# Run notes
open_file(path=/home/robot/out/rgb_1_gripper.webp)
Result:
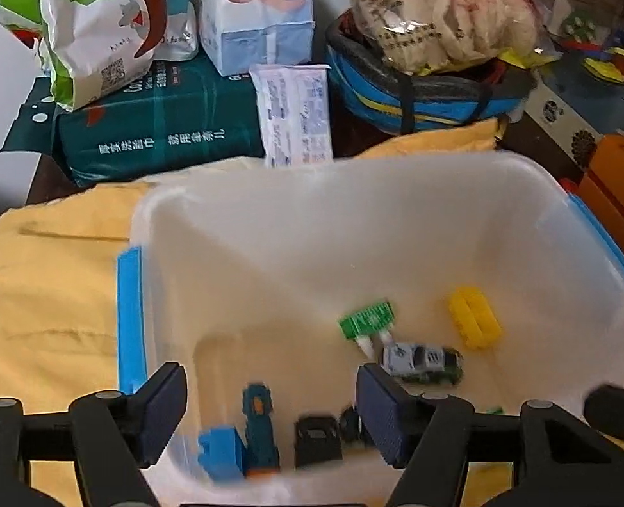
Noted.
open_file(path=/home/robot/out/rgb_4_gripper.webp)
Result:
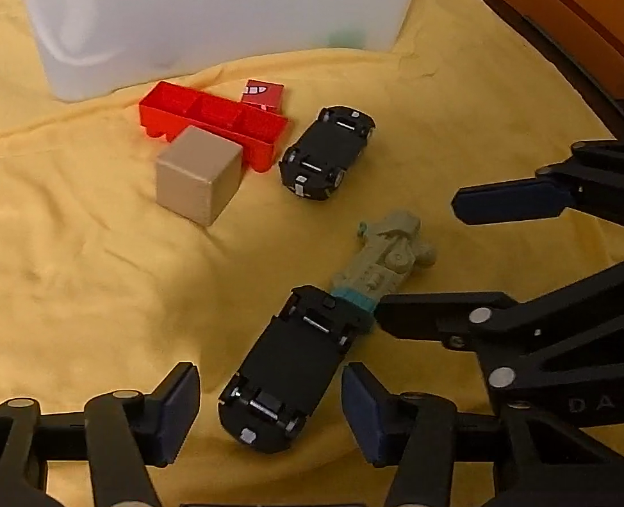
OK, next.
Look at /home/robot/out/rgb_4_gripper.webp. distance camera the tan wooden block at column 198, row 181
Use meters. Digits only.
0.195
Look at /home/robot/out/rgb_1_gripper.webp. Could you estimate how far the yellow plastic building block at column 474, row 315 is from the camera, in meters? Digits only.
0.371
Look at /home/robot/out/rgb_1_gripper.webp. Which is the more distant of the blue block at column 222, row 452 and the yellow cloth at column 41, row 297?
yellow cloth
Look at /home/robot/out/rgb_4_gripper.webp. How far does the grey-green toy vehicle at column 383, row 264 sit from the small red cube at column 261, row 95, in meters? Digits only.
0.115
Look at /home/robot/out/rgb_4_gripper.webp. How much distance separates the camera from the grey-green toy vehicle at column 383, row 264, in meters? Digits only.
0.201
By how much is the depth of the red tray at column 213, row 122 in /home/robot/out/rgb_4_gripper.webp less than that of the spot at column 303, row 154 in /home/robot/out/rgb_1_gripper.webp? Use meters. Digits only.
0.249
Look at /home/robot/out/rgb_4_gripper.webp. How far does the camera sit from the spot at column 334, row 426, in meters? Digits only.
0.170
